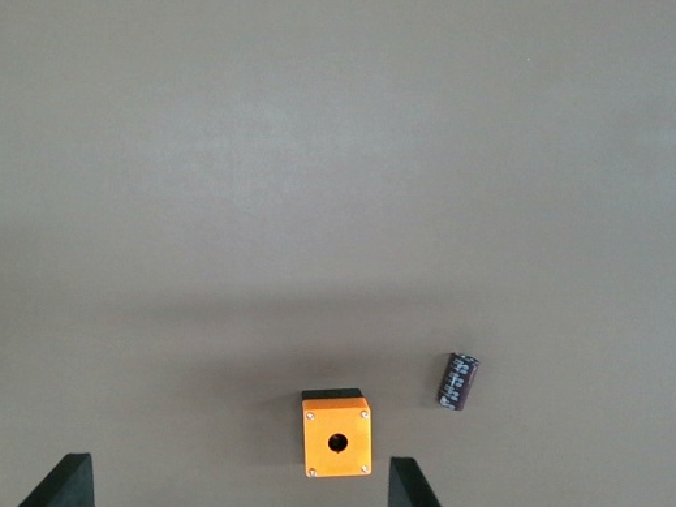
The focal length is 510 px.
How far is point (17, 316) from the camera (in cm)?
58.6
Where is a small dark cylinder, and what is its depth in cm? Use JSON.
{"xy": [457, 379], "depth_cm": 57.5}
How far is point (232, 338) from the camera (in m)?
0.59
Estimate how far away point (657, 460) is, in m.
0.62
